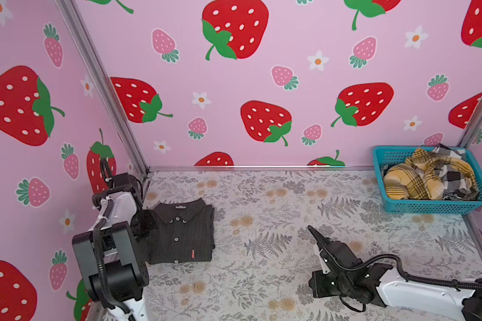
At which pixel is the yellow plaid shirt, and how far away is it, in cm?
(420, 176), 108.0 cm
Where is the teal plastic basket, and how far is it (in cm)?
(383, 156), 117.5 cm
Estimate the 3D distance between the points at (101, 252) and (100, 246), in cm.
1.1
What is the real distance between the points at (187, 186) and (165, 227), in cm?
21.4
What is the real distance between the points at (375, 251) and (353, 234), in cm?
8.6
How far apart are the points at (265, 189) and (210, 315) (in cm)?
48.1
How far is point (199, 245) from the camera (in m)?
0.987
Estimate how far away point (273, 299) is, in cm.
91.2
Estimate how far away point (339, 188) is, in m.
1.180
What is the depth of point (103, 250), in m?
0.594
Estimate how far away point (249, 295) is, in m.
0.919
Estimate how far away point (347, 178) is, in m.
1.211
